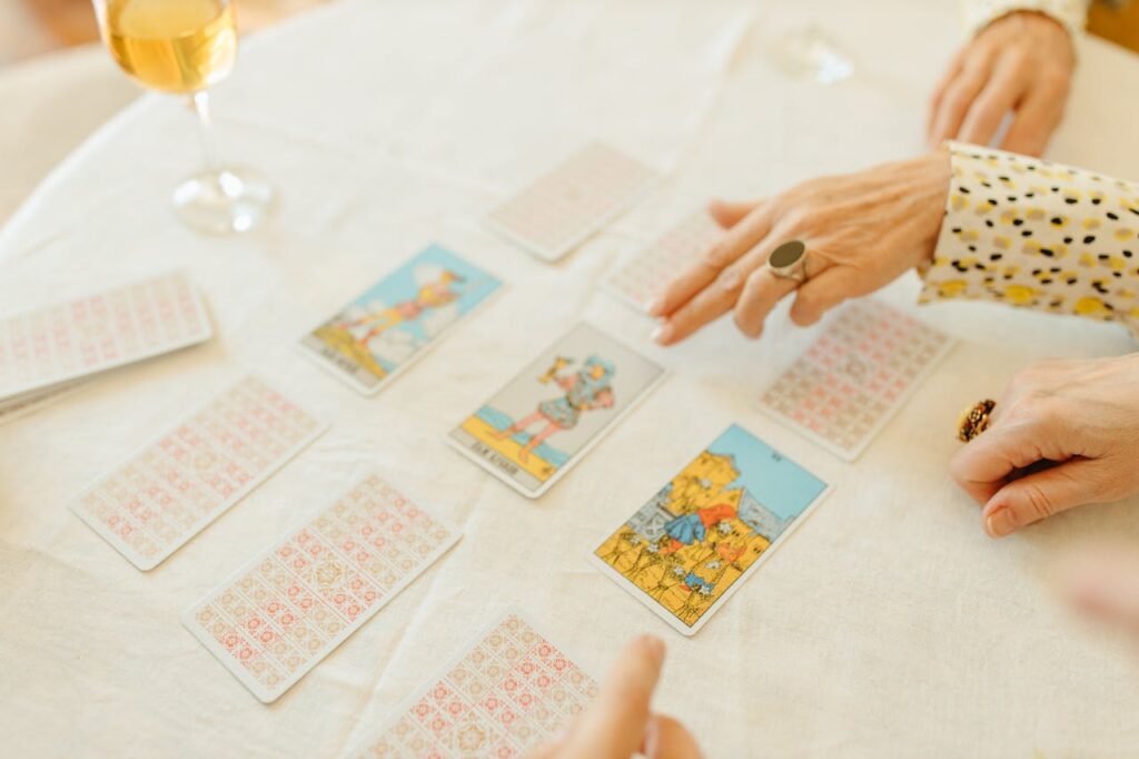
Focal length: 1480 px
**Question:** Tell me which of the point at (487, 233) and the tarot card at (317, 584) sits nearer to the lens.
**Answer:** Of the point at (487, 233) and the tarot card at (317, 584), nearest the camera position is the tarot card at (317, 584).

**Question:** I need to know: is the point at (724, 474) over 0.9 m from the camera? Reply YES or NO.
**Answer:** NO

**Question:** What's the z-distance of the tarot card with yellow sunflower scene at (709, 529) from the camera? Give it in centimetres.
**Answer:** The tarot card with yellow sunflower scene at (709, 529) is at a depth of 62.1 cm.

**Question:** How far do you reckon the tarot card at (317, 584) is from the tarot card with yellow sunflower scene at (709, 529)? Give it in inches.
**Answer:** The direct distance between the tarot card at (317, 584) and the tarot card with yellow sunflower scene at (709, 529) works out to 6.5 in.

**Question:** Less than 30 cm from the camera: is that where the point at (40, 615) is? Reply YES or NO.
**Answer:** NO

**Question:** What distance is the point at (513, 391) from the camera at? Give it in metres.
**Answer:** Along the camera's viewing axis, the point at (513, 391) is 0.674 m out.

